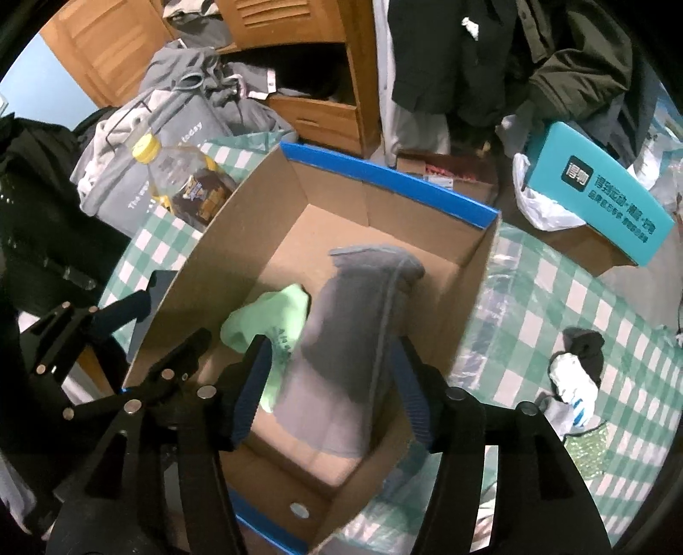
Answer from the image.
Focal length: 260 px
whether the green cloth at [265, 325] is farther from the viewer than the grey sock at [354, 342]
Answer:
Yes
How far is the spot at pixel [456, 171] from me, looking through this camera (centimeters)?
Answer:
Depth: 60.0 centimeters.
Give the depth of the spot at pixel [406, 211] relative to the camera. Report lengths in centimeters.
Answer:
The camera is 24.1 centimeters from the spot at pixel [406, 211].
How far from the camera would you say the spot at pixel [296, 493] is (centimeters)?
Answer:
About 19.5 centimeters.
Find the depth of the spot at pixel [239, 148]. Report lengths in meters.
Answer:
Approximately 0.424 meters.
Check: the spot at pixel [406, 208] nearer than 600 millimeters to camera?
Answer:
Yes
